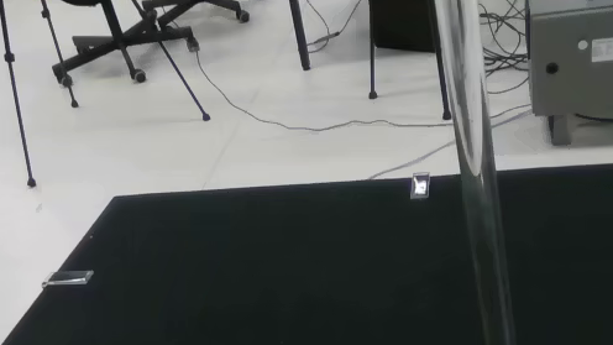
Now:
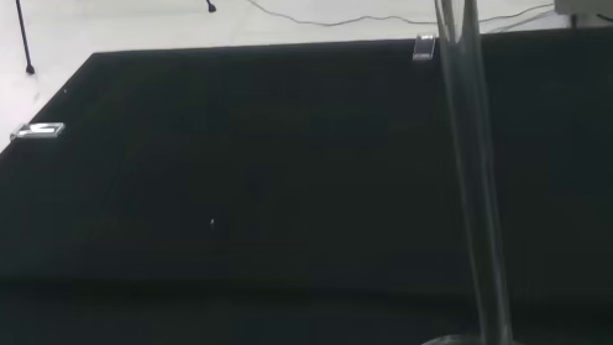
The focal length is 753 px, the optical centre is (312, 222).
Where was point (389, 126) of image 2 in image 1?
[395, 267]
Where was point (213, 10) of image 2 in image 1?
[207, 119]
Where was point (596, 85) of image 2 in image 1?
[580, 224]
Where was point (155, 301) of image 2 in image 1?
out of view
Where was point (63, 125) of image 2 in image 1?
[91, 273]
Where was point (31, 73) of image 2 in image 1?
[32, 186]
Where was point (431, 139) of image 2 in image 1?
[435, 279]
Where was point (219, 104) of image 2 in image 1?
[235, 247]
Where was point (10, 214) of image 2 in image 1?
out of view
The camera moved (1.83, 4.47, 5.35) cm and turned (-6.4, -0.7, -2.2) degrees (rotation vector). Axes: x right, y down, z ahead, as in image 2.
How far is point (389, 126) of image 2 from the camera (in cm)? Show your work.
In image 1: (395, 267)
Lens distortion: small
With the camera's turn undone = (395, 267) rotated by (6.4, 0.7, 2.2) degrees = (404, 186)
Shift in y = 186 - 126 = 60 px
Pixels from centre = 186 - 222 = -36 px
Depth = (focal length * move down - pixels from centre * move ahead) / shift = (753 * 4.47 - (-36) * 5.35) / 60 = (3365.91 - (-192.6)) / 60 = 3558.51 / 60 = 59.3 cm
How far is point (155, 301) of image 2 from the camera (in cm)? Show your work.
In image 1: out of view, so can't triangulate
Depth by eye ~ 47.5 cm
